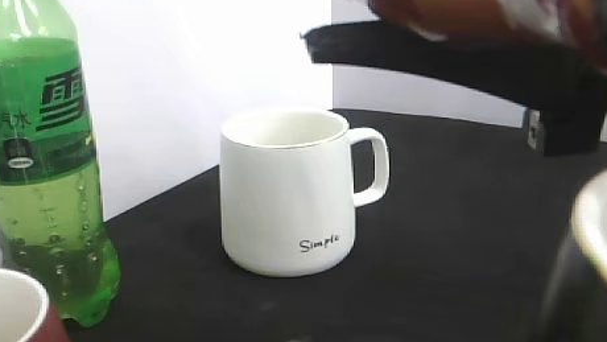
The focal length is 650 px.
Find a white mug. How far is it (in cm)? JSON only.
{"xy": [289, 189], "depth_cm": 37.6}
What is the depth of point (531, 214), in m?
0.466
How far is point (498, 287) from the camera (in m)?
0.382
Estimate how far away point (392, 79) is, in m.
0.701
